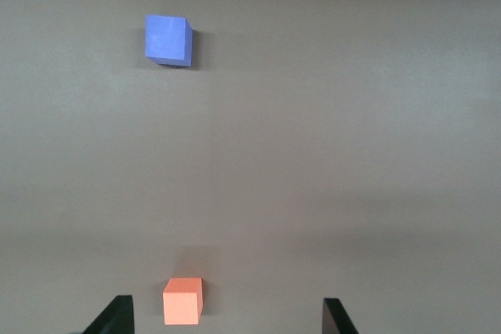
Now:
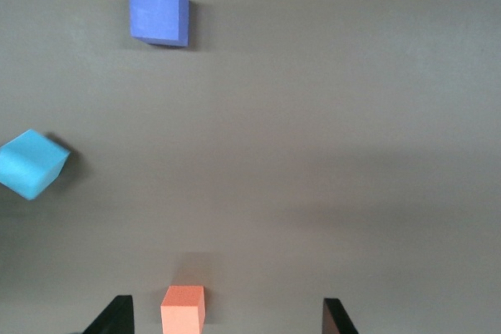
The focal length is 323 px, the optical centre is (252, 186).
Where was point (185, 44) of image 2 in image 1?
[189, 64]
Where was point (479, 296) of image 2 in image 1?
[450, 286]
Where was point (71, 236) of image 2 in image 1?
[82, 231]
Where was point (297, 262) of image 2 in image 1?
[285, 255]
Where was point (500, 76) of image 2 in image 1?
[450, 92]
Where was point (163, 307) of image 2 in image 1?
[164, 294]
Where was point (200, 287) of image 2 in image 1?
[199, 278]
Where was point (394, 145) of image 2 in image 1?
[366, 149]
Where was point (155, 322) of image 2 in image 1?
[156, 314]
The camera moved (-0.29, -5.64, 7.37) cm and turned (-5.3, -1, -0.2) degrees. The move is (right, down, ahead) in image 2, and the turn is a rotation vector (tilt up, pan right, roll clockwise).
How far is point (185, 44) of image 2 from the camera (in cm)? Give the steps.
Match in image 1: (189, 64)
Lens distortion: small
Corrected for the turn = (189, 64) rotated by (5.3, 1, 0.2) degrees = (193, 29)
Parallax in y = 29 - 44 = -15 px
Pixels from centre = 29 - 186 = -157 px
Depth = (focal length × move down - pixels from centre × move ahead) / parallax = (323 × (-5.64) - (-157) × 7.37) / (-15) = (-1821.72 - (-1157.09)) / (-15) = -664.63 / (-15) = 44.3 cm
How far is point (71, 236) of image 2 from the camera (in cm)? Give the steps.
Match in image 1: (82, 231)
Lens distortion: small
Corrected for the turn = (82, 231) rotated by (5.3, 1, 0.2) degrees = (90, 200)
Parallax in y = 200 - 236 = -36 px
Pixels from centre = 200 - 186 = 14 px
Depth = (focal length × move down - pixels from centre × move ahead) / parallax = (323 × (-5.64) - 14 × 7.37) / (-36) = (-1821.72 - 103.18) / (-36) = -1924.9 / (-36) = 53.5 cm
